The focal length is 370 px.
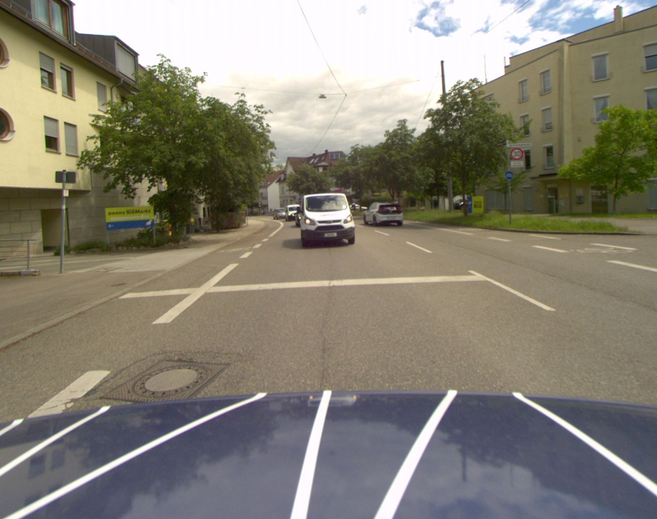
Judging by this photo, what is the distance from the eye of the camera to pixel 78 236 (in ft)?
59.6

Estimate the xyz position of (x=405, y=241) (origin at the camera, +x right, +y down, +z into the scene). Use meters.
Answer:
(3.12, -0.77, 15.04)

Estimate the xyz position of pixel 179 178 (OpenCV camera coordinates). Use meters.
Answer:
(-6.39, -3.47, 15.48)

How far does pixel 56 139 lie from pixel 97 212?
4.21 metres

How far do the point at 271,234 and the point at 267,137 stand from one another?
661 centimetres

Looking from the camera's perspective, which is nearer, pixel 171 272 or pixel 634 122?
pixel 171 272

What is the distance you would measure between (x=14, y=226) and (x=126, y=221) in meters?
4.22

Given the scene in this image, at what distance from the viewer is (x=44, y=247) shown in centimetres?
1816

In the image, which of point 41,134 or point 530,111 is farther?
point 530,111

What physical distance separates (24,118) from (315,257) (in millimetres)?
13381

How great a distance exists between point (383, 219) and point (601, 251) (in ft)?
39.3

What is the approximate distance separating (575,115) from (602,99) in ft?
5.93

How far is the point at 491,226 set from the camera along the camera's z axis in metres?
18.0

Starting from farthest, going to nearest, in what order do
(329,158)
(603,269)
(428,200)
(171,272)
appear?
(329,158) → (428,200) → (171,272) → (603,269)

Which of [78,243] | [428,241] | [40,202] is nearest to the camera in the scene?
[428,241]

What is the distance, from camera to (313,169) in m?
66.0

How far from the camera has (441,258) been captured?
34.8 ft

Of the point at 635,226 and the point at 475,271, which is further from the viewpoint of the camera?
the point at 635,226

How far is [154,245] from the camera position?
696 inches

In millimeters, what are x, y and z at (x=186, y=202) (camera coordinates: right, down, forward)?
(-7215, -2927, 18492)

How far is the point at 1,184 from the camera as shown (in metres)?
13.4

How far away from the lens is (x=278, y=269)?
32.8ft

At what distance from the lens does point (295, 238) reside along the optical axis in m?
18.5
